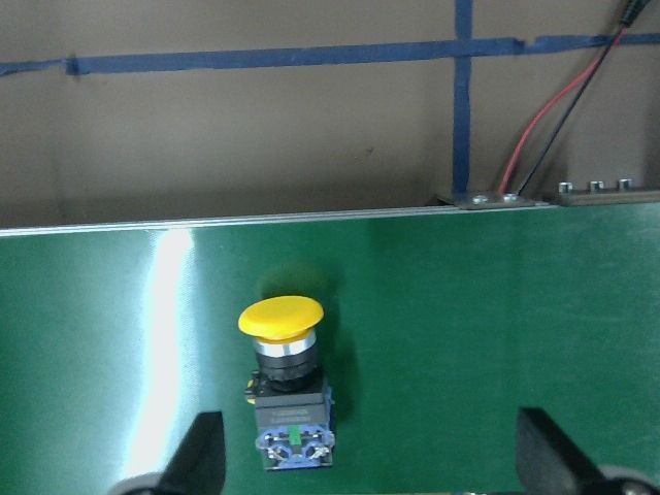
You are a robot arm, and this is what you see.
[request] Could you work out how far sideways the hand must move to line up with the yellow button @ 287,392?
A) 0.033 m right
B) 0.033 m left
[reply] B
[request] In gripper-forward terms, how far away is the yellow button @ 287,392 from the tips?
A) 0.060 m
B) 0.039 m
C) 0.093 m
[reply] A
